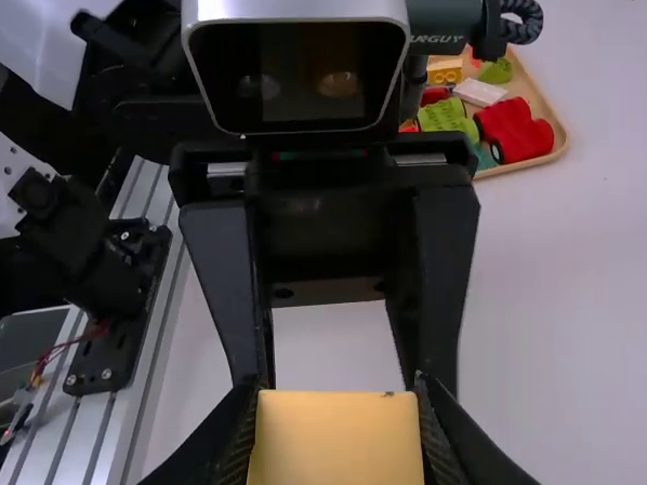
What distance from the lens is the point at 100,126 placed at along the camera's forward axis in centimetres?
21.3

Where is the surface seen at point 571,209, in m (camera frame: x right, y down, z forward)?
(0.243, -0.033, 0.407)

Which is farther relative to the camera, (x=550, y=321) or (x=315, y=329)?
(x=315, y=329)

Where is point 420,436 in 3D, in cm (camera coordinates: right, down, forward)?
(1.8, 3.7, 8.0)

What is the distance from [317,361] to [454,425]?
339mm

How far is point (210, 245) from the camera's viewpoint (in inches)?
4.64

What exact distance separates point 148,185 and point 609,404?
59.3 cm

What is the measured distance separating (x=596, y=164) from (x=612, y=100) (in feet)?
0.351

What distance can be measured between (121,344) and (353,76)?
0.414m

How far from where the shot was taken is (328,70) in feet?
0.315

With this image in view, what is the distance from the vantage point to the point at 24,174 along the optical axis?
1.077ft

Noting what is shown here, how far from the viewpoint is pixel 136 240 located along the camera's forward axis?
51.4 cm

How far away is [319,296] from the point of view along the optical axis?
17.1 cm

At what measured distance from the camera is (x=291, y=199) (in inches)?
5.10

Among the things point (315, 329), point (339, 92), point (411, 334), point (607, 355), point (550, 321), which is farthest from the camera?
point (315, 329)

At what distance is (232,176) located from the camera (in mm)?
138

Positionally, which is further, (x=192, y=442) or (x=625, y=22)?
(x=625, y=22)
